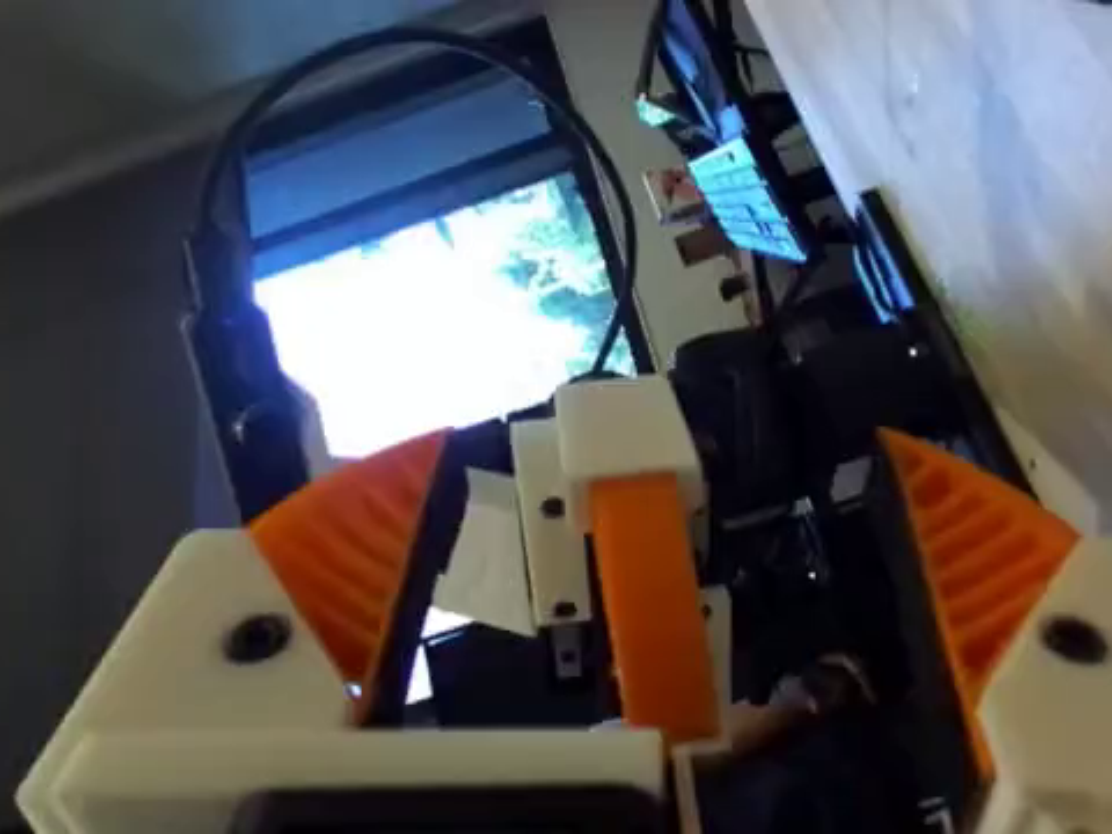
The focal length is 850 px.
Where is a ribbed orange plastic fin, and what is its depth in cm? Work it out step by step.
Pixel: (997, 543)
Edge pixels: (934, 602), (1060, 564)
Size in the image = √((1060 - 934)² + (602 - 564)²) = 132 px
Physical size ≈ 2.0 cm
Depth = focal length · physical size / size in the image = 850 · 2.0 / 132 = 12.9 cm
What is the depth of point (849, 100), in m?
0.46
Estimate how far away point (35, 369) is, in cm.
240.7
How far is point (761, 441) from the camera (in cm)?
35.8
